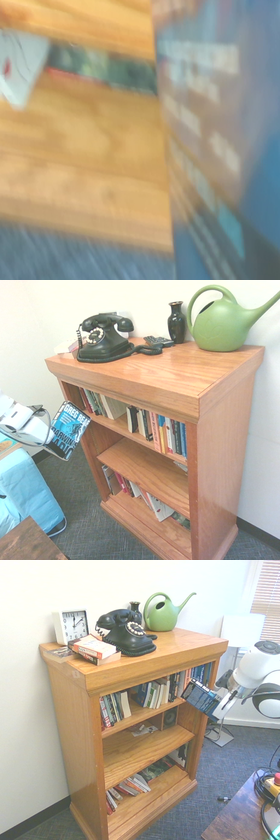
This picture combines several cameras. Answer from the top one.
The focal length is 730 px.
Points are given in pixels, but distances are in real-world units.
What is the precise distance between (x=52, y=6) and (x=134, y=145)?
42.4 cm

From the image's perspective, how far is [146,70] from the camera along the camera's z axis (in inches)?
41.11

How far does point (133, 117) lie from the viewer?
3.486 ft

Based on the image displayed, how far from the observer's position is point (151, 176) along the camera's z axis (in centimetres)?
105.3

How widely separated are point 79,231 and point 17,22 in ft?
1.573

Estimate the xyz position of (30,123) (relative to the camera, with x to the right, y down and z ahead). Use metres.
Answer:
(-0.151, -0.022, 1.009)

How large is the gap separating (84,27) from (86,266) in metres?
0.522

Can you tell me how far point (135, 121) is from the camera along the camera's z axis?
106.2 centimetres

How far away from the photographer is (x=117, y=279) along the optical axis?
110.4 centimetres

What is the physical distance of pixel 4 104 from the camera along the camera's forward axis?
3.296 feet

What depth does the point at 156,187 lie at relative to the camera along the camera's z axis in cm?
105.3

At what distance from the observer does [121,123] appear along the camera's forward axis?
1054 millimetres

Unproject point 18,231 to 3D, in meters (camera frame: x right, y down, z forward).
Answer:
(-0.178, 0.135, 1.074)

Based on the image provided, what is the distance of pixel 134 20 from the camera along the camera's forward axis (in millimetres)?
680

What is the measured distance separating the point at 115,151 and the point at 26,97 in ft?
0.489

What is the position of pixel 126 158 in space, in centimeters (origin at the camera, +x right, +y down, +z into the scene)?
(-2.0, 2.7, 104.5)
